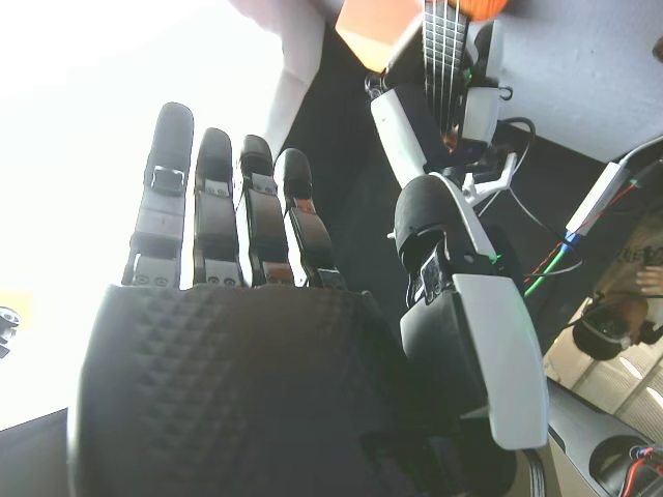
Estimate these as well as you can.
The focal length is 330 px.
More than 68 cm between the camera and point (528, 82)?
=> No
I want to know how far point (629, 326) is from the camera.
=> Roughly 86.2 cm
From this vantage point, how far off is point (551, 36)?
=> Roughly 34.0 cm
i need the depth for point (632, 97)
=> Roughly 36.9 cm
Can you tell me which is farther away, point (600, 79) or point (637, 266)?
=> Point (637, 266)
If you measured straight from point (600, 79) to point (637, 266) with a ruler, what would you get?
=> Roughly 72.2 cm
Depth to point (627, 326), please.
=> Roughly 86.2 cm
So how far is point (627, 326) from point (632, 97)?
=> Roughly 76.5 cm
